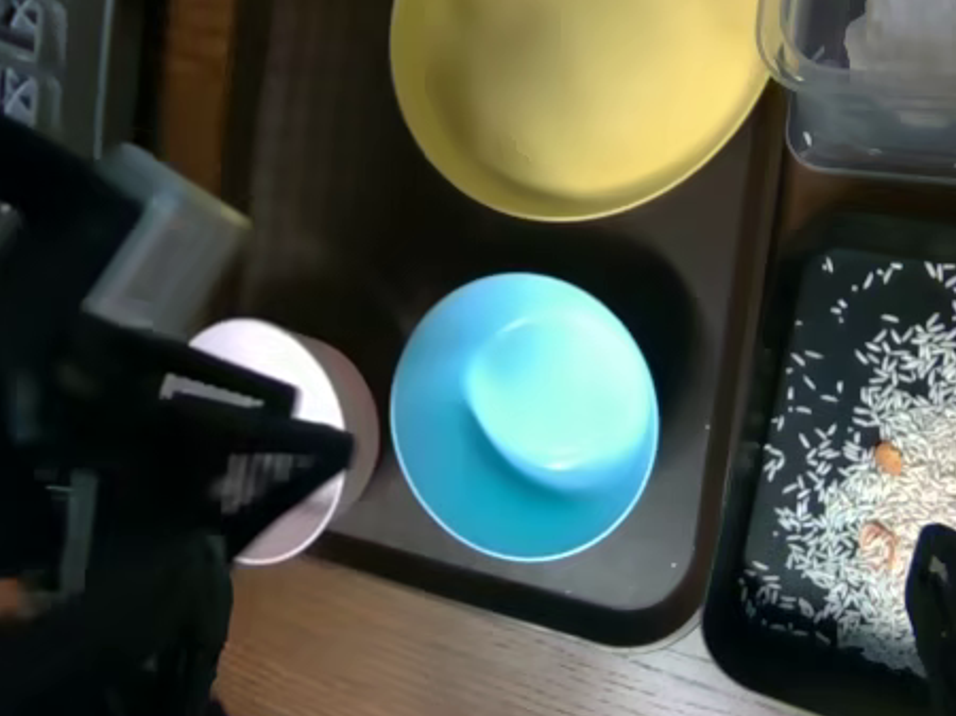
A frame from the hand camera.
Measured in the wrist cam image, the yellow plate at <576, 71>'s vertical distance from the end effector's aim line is 5.1 centimeters up.
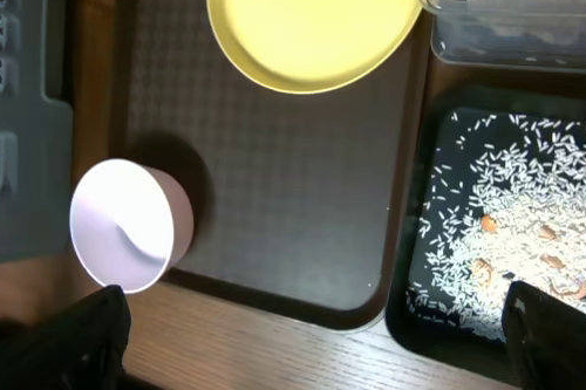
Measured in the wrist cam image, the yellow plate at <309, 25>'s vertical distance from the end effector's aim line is 5.6 centimeters up.
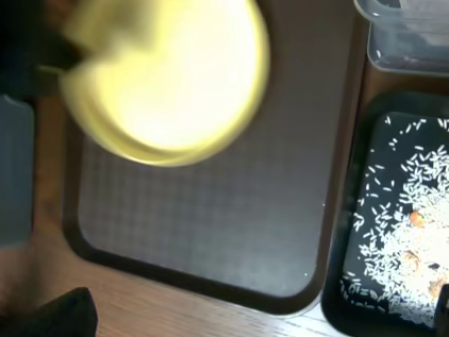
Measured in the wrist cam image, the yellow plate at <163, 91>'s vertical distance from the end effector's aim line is 1.9 centimeters up.
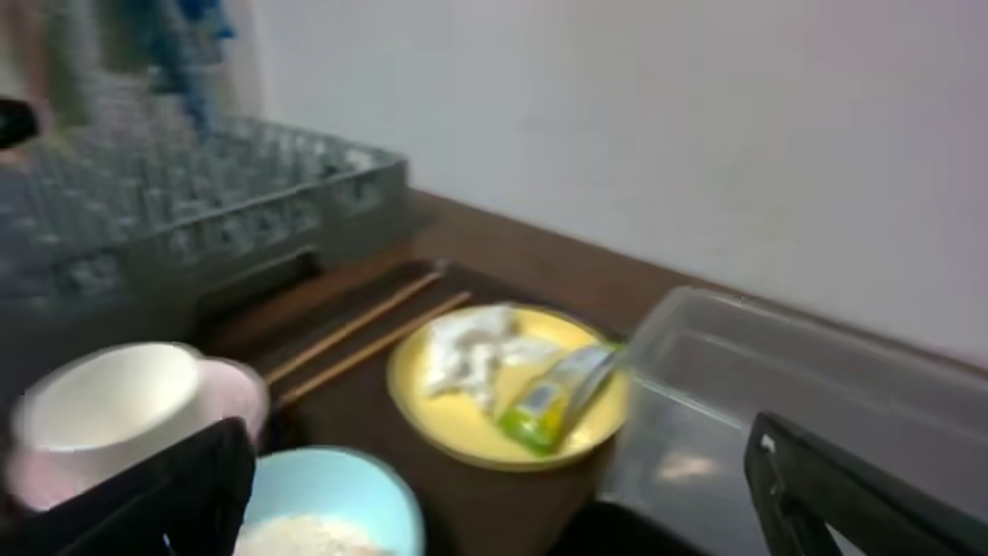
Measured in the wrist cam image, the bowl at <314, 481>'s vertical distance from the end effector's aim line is 14.9 centimeters down.
